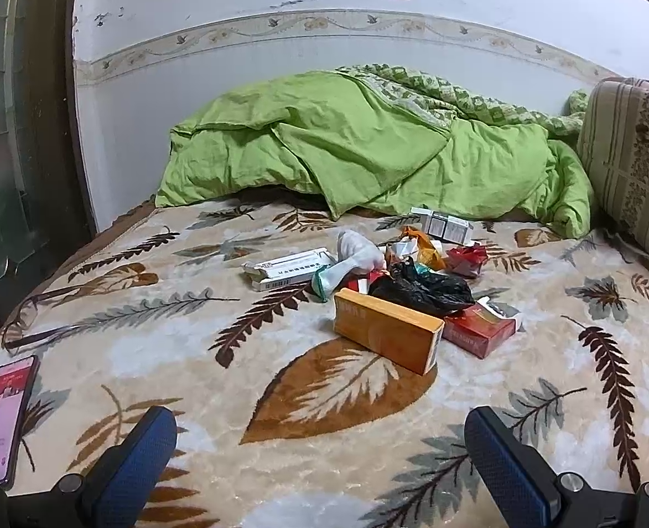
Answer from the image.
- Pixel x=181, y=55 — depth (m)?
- Somewhere near 0.878 m.
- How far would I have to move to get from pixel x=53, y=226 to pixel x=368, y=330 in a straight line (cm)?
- Estimated: 102.8 cm.
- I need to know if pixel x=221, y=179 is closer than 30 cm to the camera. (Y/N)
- N
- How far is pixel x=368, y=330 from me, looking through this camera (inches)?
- 11.8 in, roughly.
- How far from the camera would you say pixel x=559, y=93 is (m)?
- It's 0.905 m away.
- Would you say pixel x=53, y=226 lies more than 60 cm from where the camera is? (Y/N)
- Y
